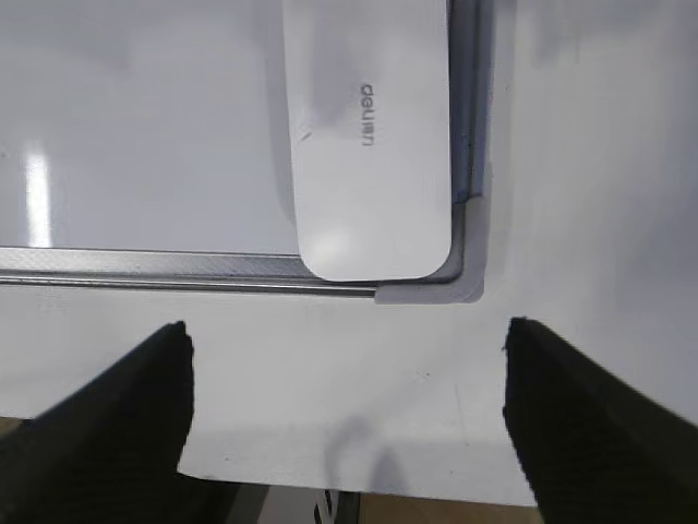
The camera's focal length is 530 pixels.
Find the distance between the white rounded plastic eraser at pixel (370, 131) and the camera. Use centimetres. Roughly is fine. 23 centimetres
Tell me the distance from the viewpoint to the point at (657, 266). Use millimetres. 254 millimetres
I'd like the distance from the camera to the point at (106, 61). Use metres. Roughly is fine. 0.25 metres
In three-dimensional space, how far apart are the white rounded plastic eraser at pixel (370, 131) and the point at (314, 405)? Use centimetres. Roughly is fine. 14 centimetres
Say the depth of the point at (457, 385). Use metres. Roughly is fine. 0.27 metres
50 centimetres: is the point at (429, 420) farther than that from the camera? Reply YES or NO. NO
